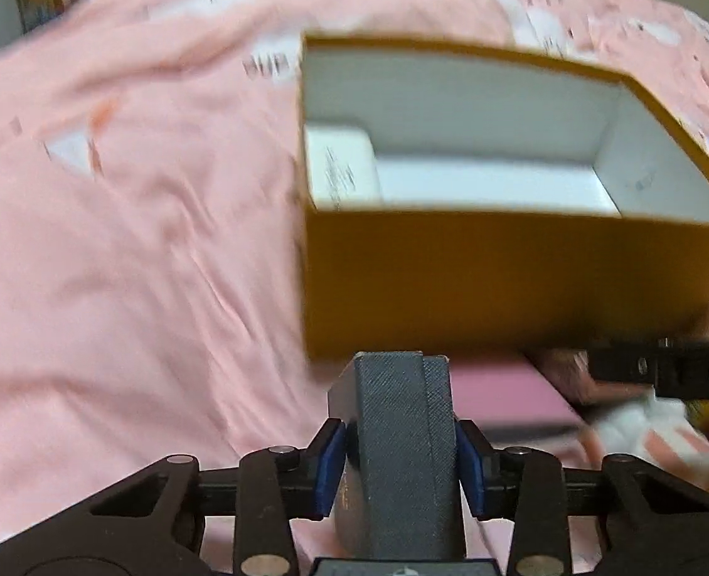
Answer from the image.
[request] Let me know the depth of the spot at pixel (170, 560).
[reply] About 5.7 centimeters
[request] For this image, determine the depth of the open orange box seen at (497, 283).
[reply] About 22.7 centimeters
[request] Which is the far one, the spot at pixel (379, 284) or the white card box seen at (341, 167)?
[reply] The white card box seen at (341, 167)
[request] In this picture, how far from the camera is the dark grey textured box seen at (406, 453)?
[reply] About 12.5 centimeters
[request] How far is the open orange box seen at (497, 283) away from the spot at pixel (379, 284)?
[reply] About 6.0 centimeters
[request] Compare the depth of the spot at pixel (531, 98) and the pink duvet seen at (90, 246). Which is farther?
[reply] The spot at pixel (531, 98)
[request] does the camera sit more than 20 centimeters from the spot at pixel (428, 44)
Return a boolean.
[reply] True
